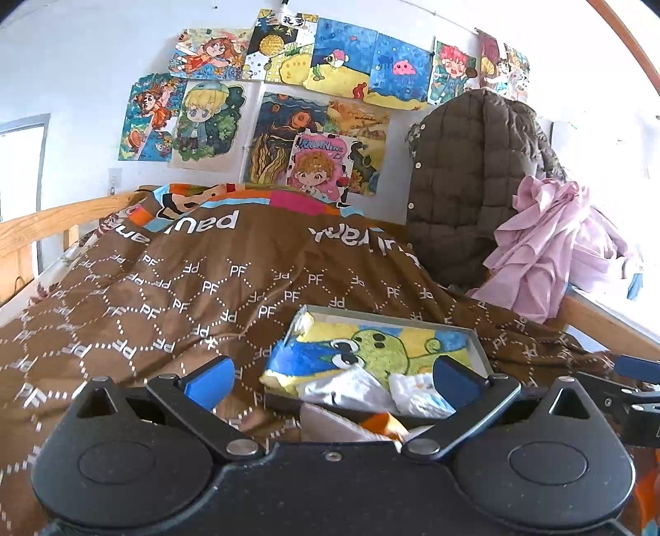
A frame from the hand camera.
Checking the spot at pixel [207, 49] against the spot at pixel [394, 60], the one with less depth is the spot at pixel [207, 49].
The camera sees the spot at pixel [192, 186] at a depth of 97.6cm.
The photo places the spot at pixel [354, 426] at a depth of 28.0cm.
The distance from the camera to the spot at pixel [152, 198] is 83.5cm.
